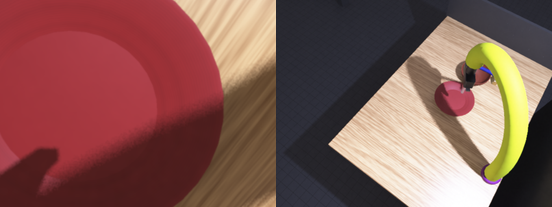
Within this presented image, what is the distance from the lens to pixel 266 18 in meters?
0.249

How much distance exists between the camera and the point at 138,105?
0.266m

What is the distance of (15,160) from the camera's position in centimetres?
28.0

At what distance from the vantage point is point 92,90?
0.854 ft

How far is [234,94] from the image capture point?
270 mm

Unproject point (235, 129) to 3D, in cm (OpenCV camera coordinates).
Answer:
(7.6, 2.0, 28.1)

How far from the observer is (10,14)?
0.230m

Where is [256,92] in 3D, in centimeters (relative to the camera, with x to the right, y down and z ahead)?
(8.8, -0.8, 26.9)

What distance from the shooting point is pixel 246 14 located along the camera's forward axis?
0.247 metres

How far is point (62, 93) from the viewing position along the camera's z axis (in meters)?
0.260

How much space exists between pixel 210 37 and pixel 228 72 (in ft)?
0.097

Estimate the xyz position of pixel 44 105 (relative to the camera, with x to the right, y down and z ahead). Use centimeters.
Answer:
(-6.9, 0.1, 26.3)

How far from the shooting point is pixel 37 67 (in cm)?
25.2
